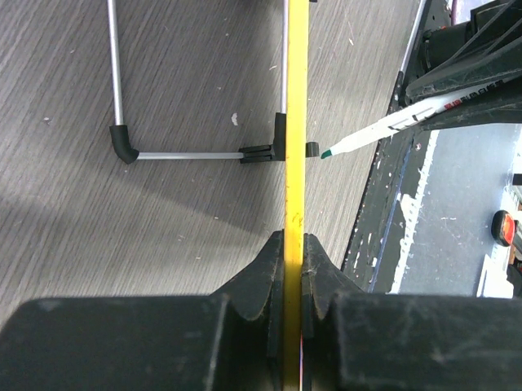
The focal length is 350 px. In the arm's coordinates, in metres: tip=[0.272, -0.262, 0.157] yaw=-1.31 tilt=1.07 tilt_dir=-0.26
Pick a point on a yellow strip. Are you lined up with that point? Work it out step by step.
Yellow strip: pixel (298, 91)
Spot straight below the gripper: (161, 221)
Error right in the image: about -0.027 m, after correcting for the viewing angle (in raw pixels, the point is right of the landing spot)
Error up in the image: about 0.050 m
Image right, in the arm's axes = (cos(yaw), sin(yaw)) = (cos(-1.31), sin(-1.31)) = (0.258, -0.966)
Image up, in the arm's axes = (-sin(yaw), cos(yaw)) = (0.966, 0.258)
Move = error right * image right + error up * image up = -0.027 * (0.258, -0.966) + 0.050 * (0.966, 0.258) = (0.041, 0.039) m
Goal = tip + move = (0.272, -0.262) + (0.041, 0.039) = (0.313, -0.223) m
Distance to move = sqrt(0.041^2 + 0.039^2) = 0.057 m
Lined up (within 0.02 m)? 0.057 >= 0.02, so no
